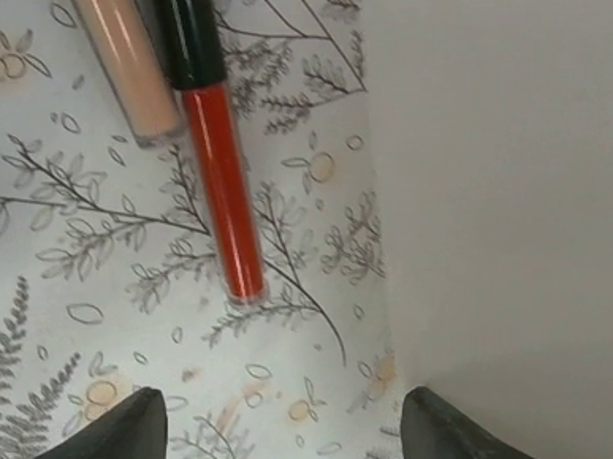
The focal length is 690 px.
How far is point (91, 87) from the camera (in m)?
0.161
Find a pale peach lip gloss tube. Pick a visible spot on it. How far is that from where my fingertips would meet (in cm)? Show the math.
Where the fingertips would meet: pixel (283, 397), depth ≈ 14.9 cm
Pale peach lip gloss tube: pixel (156, 114), depth ≈ 16.2 cm
Forward = object depth - fingertip depth = 16.2 - 14.9 = 1.3 cm
Right of the fingertips ≈ -3.0 cm
Down from the fingertips ≈ -6.5 cm
Distance = √(forward² + right² + down²) = √(1.3² + (-3.0)² + (-6.5)²) = 7.3 cm
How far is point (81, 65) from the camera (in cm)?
15.7
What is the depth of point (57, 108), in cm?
15.8
